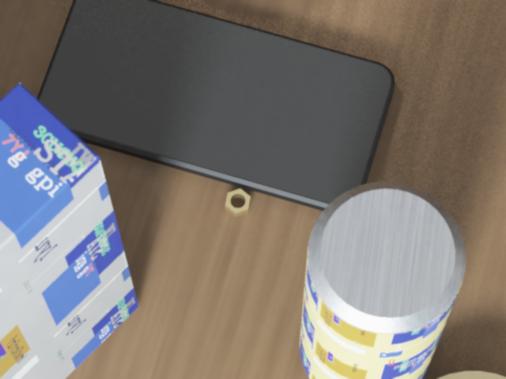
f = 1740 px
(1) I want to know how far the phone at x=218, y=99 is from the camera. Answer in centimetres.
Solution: 73.1 cm
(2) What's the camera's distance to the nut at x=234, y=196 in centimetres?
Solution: 72.3 cm
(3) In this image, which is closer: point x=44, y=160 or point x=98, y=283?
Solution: point x=44, y=160
